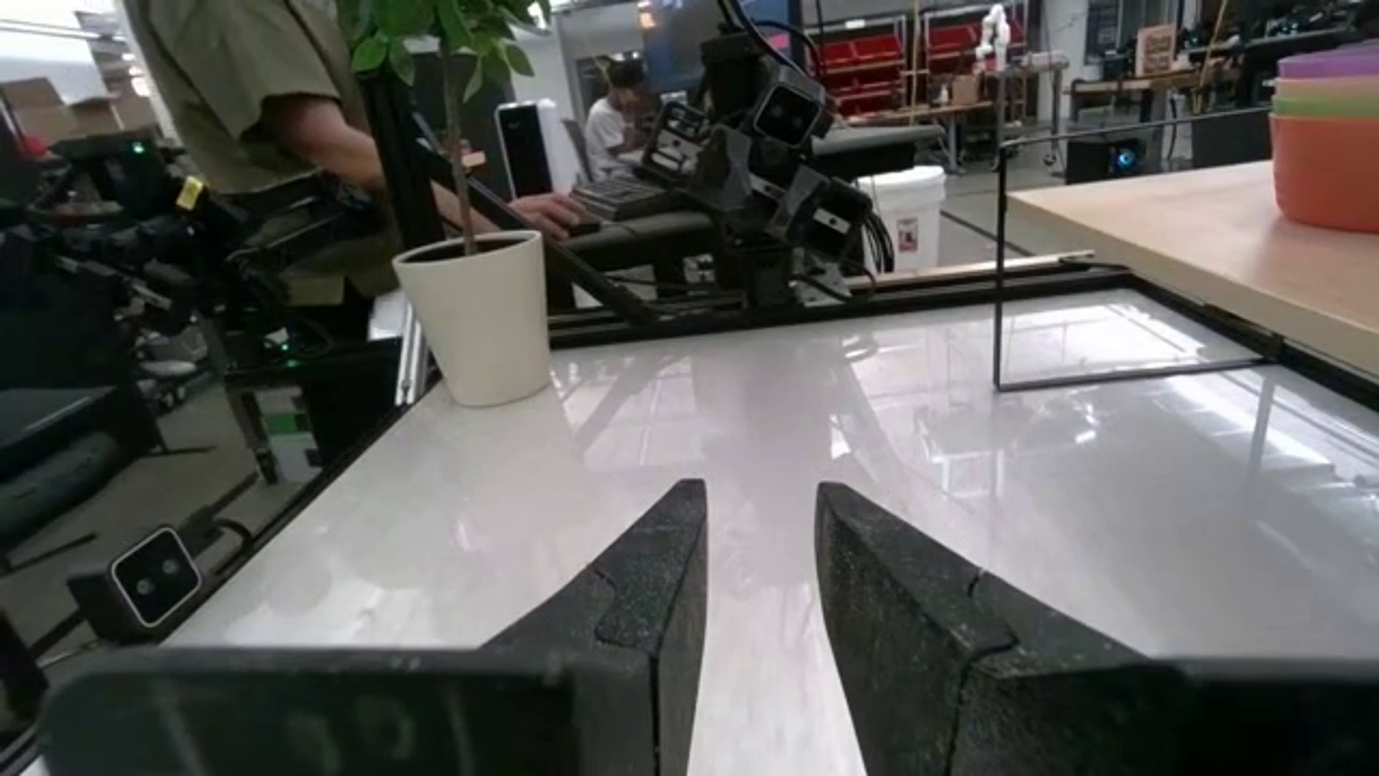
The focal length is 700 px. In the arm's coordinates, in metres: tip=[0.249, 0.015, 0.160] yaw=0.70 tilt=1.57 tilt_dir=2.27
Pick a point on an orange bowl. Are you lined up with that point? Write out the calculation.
Orange bowl: pixel (1324, 147)
Spot straight below the gripper: below the picture
Offset right in the picture ~ 0.263 m
Offset up in the picture ~ 0.219 m
Picture right, in the arm's axes = (cos(yaw), sin(yaw)) = (cos(0.70), sin(0.70)) = (0.765, 0.644)
Picture up, in the arm's axes = (-sin(yaw), cos(yaw)) = (-0.644, 0.765)
Move = offset right * picture right + offset up * picture up = 0.263 * (0.765, 0.644) + 0.219 * (-0.644, 0.765) = (0.060, 0.337) m
Goal = tip + move = (0.249, 0.015) + (0.060, 0.337) = (0.309, 0.352) m
Length of the move = sqrt(0.060**2 + 0.337**2) = 0.342 m
Lined up (within 0.02 m)? 0.342 >= 0.02, so no
